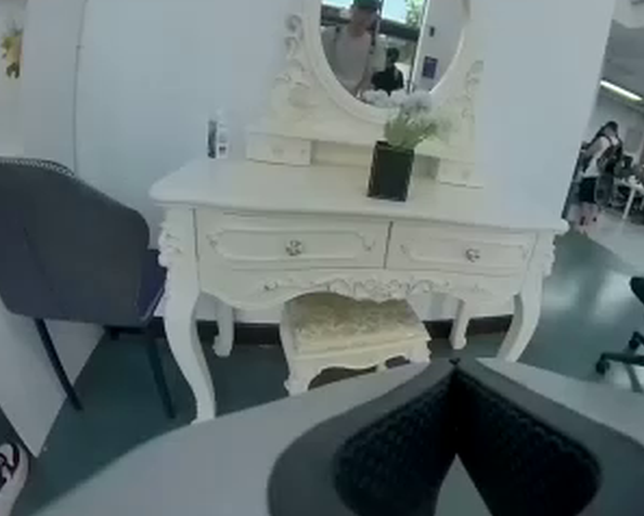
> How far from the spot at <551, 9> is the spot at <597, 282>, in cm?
Looks like 201.0cm.
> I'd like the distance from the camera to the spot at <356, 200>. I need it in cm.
About 70.3cm from the camera.
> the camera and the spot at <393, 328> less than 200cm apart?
Yes
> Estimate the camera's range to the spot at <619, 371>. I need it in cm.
Around 110.0cm.
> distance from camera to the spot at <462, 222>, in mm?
It's 677mm away.
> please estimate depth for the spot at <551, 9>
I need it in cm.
75.5cm, roughly.
